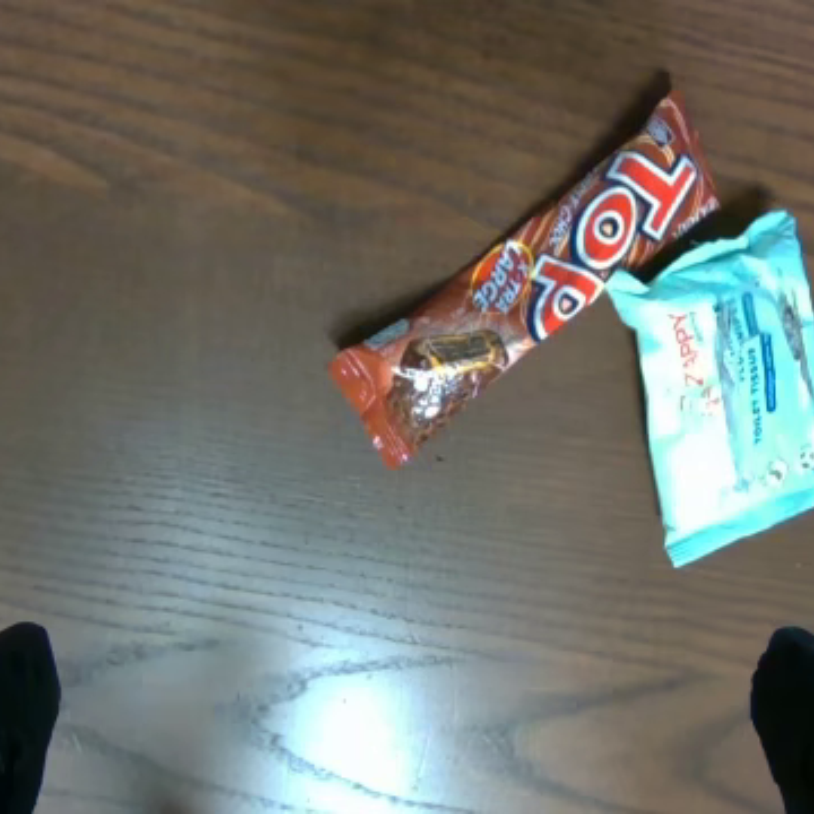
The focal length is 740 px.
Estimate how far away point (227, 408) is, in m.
0.301
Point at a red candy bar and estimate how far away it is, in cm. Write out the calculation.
Position in the image: (408, 376)
Edges: (363, 415), (699, 151)
Apparent size = √((699 − 363)² + (415 − 151)²) = 427 px
Real size ≈ 16.7 cm
Distance from the camera = focal length × real size / apparent size = 740 × 16.7 / 427 = 28.9 cm
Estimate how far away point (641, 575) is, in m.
0.330
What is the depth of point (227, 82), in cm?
28.3
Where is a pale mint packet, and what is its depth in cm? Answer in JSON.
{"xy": [724, 319], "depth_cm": 27.9}
